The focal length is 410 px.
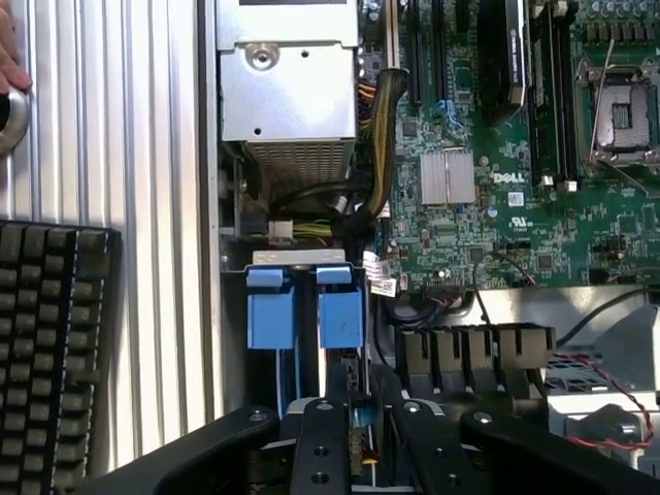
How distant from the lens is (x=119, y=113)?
356mm

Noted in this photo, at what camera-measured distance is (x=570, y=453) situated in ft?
0.28

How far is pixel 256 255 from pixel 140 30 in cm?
29.0

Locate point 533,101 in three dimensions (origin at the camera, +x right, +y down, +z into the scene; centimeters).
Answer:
(17.1, -12.6, 33.6)

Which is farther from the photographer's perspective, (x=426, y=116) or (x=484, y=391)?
(x=426, y=116)

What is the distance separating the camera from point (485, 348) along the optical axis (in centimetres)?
26.1

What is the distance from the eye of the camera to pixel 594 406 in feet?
0.84

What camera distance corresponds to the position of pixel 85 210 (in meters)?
0.35

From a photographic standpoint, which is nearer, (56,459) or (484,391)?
(484,391)

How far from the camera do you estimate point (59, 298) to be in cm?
31.4

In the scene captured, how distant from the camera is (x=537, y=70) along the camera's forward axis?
1.080ft

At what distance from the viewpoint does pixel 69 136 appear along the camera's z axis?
35.4 centimetres

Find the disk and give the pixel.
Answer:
(356, 396)

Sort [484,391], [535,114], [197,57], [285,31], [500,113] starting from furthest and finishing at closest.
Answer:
1. [197,57]
2. [535,114]
3. [500,113]
4. [484,391]
5. [285,31]

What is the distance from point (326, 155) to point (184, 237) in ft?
0.63

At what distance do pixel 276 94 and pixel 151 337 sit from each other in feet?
0.84

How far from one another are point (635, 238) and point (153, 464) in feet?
1.31

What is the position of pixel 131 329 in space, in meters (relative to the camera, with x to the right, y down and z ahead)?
(-0.171, 0.067, 0.349)
